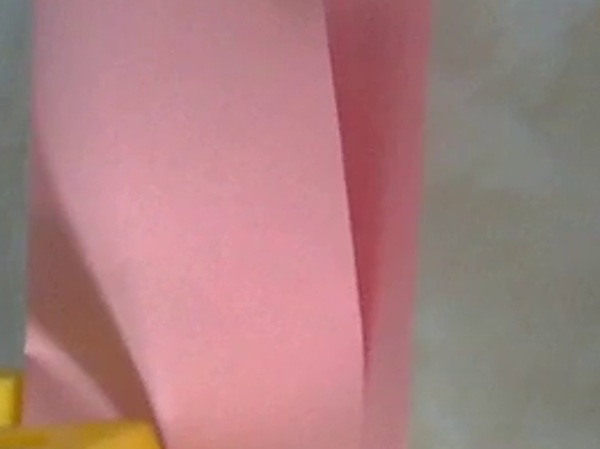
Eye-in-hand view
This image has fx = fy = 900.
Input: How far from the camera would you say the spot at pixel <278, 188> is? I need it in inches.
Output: 6 in.
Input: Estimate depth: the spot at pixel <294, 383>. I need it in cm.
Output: 15 cm.
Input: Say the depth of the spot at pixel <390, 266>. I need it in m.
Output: 0.14 m.
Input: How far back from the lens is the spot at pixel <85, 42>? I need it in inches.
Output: 7 in.
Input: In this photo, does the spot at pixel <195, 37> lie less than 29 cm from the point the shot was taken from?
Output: Yes.
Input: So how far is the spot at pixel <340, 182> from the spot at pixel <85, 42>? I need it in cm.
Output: 7 cm.
